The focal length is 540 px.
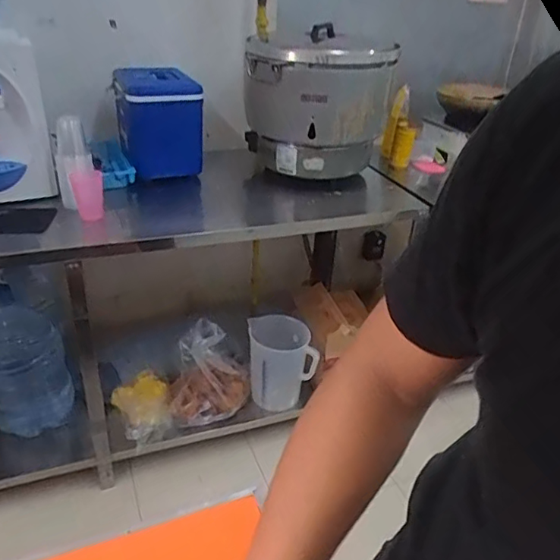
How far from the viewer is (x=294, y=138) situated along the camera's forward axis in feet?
5.10

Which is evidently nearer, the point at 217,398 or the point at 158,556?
the point at 158,556

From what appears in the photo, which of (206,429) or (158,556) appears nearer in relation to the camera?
(158,556)

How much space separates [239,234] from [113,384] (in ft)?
2.75

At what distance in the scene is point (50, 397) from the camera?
167.3 cm

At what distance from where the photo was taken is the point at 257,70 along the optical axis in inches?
57.84

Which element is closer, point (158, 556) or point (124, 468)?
point (158, 556)

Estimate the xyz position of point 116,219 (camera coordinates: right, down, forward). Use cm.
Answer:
(-44.8, -16.5, 147.9)

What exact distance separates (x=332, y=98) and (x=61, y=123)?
71.4 centimetres

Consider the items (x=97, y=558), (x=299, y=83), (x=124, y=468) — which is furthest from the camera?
(x=124, y=468)

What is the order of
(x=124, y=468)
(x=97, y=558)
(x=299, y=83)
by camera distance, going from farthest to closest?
(x=124, y=468)
(x=299, y=83)
(x=97, y=558)

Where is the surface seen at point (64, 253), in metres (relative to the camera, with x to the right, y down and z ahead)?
(-0.505, -0.063, 1.265)

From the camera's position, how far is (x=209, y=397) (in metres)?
1.75

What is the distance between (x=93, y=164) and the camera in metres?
1.51

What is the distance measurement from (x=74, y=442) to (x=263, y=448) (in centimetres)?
63.0

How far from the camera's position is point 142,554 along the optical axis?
26.20 inches

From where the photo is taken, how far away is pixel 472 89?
204.0cm

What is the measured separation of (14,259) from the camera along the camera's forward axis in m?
1.24

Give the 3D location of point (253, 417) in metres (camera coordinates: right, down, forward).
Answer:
(-0.089, 0.456, 1.789)

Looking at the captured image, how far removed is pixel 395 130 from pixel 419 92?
0.19 m

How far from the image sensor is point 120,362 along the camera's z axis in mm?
1925

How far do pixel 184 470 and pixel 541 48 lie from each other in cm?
213.7

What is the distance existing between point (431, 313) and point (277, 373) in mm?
1431
